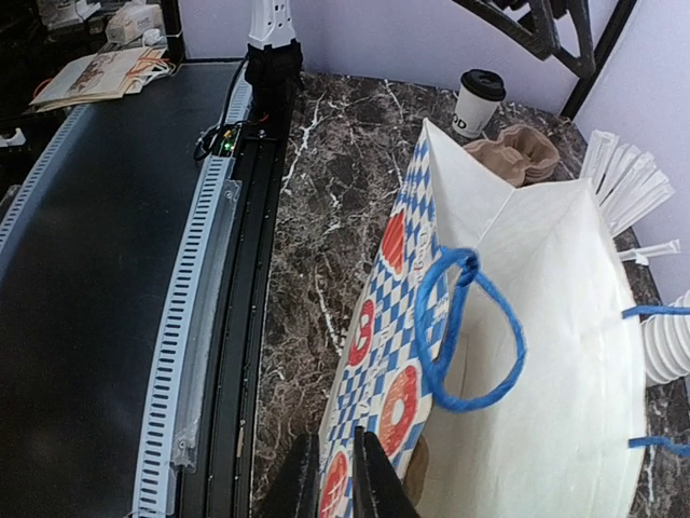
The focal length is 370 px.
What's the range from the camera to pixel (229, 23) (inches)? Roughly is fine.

27 inches

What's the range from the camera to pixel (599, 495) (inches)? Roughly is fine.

5 inches

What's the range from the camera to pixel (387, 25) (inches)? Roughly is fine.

27 inches

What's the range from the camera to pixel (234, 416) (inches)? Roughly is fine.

14 inches

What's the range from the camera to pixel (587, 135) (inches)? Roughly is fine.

30 inches

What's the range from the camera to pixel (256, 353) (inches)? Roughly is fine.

16 inches

